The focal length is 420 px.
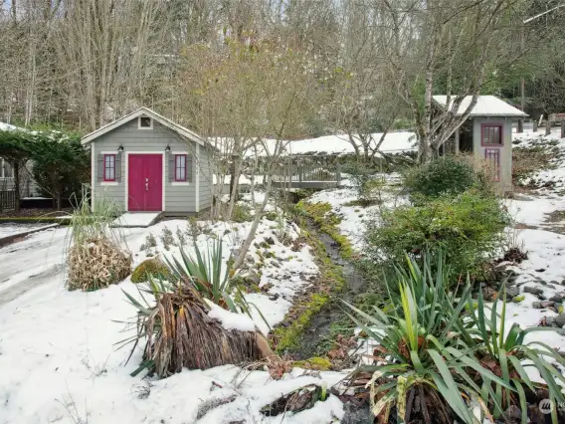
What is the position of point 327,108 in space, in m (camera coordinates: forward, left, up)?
(19.09, -2.06, 4.67)

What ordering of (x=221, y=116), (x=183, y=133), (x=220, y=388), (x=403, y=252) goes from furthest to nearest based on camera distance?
(x=183, y=133)
(x=221, y=116)
(x=403, y=252)
(x=220, y=388)

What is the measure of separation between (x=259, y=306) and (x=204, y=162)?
9.21 meters

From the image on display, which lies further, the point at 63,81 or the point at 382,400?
the point at 63,81

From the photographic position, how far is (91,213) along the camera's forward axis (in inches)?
257

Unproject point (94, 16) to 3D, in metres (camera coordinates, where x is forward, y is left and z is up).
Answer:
(19.19, 8.41, 8.77)

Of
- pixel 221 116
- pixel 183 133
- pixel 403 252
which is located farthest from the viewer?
pixel 183 133

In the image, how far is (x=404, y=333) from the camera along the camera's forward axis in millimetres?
2643

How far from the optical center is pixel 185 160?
46.1ft

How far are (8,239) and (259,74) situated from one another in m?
7.59

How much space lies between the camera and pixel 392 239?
19.6 feet

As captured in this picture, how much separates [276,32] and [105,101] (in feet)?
39.3

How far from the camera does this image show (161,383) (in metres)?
3.17

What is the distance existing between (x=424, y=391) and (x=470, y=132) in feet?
55.9

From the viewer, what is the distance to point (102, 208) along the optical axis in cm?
644

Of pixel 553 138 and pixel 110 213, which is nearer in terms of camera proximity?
pixel 110 213

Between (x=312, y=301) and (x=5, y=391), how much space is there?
4.48 m

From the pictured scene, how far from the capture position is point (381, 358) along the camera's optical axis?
8.77 ft

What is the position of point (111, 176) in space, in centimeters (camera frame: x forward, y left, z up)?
(1412, 563, 117)

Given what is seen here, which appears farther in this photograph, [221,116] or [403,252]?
[221,116]

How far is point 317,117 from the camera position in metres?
19.2

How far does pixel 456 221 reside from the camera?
575 centimetres

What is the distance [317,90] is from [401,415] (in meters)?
10.4
